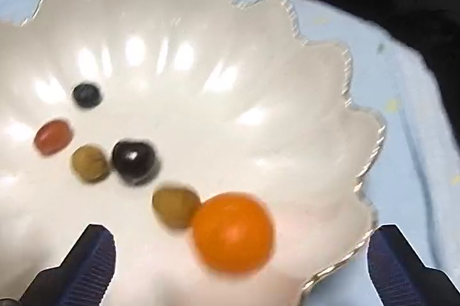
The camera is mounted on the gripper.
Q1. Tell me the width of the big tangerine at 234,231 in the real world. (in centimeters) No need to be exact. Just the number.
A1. 4

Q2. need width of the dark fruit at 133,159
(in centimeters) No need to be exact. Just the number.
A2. 3

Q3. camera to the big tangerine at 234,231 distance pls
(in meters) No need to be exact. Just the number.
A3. 0.19

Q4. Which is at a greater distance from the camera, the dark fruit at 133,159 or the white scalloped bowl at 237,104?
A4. white scalloped bowl

